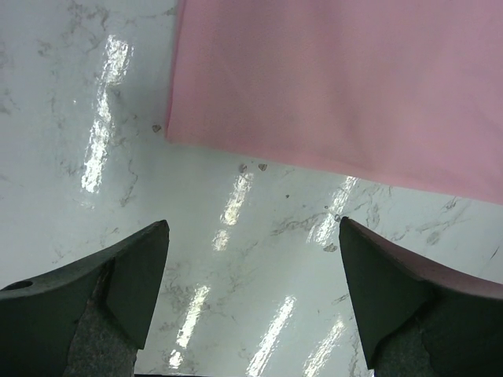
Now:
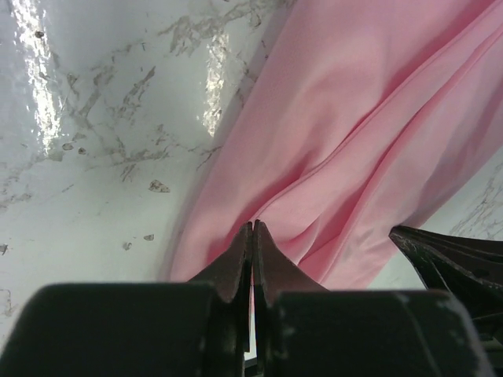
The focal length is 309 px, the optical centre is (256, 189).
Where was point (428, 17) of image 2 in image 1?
out of view
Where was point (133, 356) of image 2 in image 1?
on the gripper
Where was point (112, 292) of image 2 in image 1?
on the gripper
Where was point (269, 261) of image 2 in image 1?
on the gripper
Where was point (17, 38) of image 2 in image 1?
out of view
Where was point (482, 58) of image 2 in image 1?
out of view
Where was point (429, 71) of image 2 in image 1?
out of view
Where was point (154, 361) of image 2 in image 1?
on the gripper
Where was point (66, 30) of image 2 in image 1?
out of view
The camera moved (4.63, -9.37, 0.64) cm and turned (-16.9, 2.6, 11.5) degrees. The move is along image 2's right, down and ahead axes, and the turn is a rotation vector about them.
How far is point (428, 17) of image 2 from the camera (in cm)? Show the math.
In image 1: out of view, so can't triangulate
Depth by eye ≈ 15.6 cm
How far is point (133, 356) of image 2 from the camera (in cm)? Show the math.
In image 1: it moves with the camera, so can't triangulate
Depth by eye ≈ 3.0 cm
